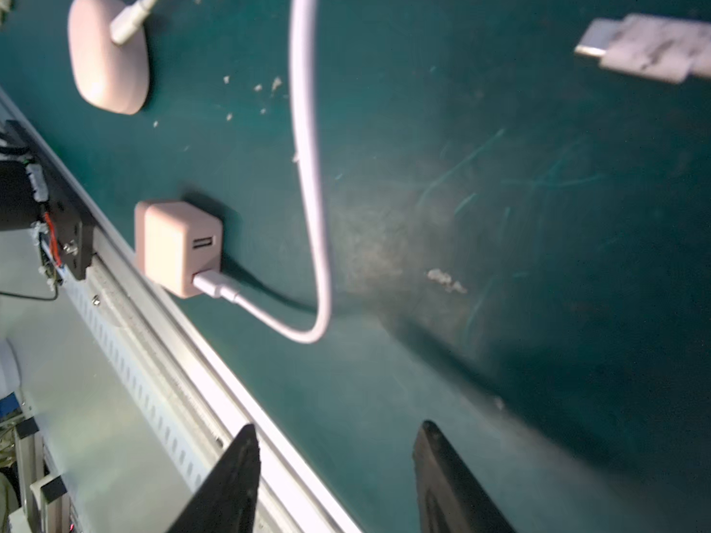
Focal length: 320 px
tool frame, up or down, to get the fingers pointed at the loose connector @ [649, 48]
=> up
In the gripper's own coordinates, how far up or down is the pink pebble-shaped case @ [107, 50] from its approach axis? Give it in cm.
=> up by 10.4 centimetres
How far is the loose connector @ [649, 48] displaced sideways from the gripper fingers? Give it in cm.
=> right by 7.6 centimetres
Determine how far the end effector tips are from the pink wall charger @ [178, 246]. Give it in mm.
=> 123 millimetres
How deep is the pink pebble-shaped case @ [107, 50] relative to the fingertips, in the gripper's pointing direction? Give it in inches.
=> 5.6 inches
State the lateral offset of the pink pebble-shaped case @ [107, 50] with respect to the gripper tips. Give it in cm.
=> left by 12.4 centimetres
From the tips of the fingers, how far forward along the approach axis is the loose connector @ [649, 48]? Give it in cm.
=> 2.9 centimetres
